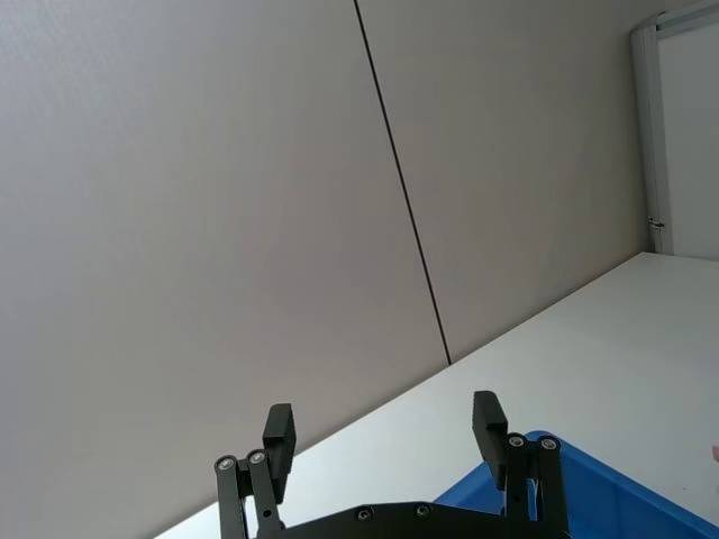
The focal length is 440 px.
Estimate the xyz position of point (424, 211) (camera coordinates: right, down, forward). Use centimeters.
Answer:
(7.9, -6.6, 56.4)

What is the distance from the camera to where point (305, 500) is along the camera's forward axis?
449mm

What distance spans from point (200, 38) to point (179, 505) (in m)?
0.486

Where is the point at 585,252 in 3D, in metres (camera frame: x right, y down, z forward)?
(0.361, -0.019, 0.710)

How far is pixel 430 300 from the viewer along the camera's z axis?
0.591 m

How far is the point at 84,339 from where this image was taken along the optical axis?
16.43 inches

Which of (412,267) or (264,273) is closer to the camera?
(264,273)

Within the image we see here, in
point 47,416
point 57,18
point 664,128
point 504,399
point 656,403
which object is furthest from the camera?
point 664,128

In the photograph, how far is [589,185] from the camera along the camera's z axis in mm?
689

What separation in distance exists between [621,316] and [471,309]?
20.5cm

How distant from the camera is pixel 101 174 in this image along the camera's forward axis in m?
0.403

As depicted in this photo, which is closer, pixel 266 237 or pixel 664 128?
pixel 266 237

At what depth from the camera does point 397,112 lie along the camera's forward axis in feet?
1.727

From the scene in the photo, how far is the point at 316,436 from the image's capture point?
0.542 metres

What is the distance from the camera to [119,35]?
1.288 ft

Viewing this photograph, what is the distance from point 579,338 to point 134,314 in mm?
537

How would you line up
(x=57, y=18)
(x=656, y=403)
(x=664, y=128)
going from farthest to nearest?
(x=664, y=128), (x=656, y=403), (x=57, y=18)

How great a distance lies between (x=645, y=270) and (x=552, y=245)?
0.174 m

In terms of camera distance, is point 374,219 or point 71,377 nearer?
point 71,377

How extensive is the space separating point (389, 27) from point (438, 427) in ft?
1.507

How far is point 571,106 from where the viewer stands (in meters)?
0.646

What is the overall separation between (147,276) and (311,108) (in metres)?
0.244

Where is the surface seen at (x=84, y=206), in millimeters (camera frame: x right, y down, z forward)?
(-253, -53, 401)
